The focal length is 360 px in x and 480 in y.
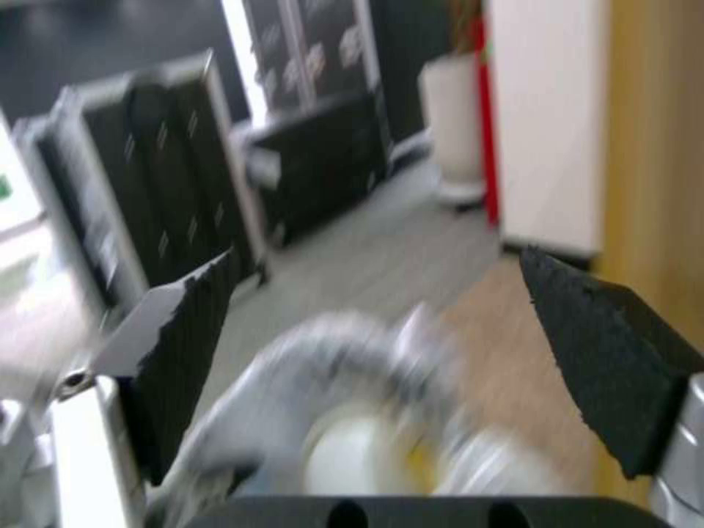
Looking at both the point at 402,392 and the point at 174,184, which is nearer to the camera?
the point at 402,392

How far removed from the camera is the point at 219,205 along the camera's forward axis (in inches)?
50.50

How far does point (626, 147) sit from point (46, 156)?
5.641 feet

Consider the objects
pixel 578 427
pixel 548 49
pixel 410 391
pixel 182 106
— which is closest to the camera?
pixel 410 391

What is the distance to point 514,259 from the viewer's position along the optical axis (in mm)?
1009

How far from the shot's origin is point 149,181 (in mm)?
1139

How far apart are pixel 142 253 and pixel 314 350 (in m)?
1.107

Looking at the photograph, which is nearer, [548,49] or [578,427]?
[578,427]

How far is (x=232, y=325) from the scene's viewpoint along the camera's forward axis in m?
1.183

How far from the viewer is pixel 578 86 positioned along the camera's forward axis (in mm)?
808

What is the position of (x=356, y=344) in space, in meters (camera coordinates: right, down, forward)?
(0.004, 0.042, 0.255)

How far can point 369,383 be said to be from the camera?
255mm

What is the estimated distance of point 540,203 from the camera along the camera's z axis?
97.7 cm

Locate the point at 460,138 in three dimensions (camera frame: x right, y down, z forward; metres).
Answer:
(0.422, -0.362, 1.359)

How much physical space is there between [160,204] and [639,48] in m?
1.242

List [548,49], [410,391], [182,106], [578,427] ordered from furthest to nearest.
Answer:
1. [182,106]
2. [548,49]
3. [578,427]
4. [410,391]

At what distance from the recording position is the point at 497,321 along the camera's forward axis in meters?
0.837

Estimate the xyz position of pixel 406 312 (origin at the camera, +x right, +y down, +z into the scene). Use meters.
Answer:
(0.156, 0.099, 0.996)

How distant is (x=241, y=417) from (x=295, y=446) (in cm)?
4.6

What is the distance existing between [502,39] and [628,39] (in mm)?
789

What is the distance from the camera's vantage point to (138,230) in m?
1.143

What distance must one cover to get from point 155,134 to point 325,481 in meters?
1.147

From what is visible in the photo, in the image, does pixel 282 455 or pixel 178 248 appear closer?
pixel 282 455
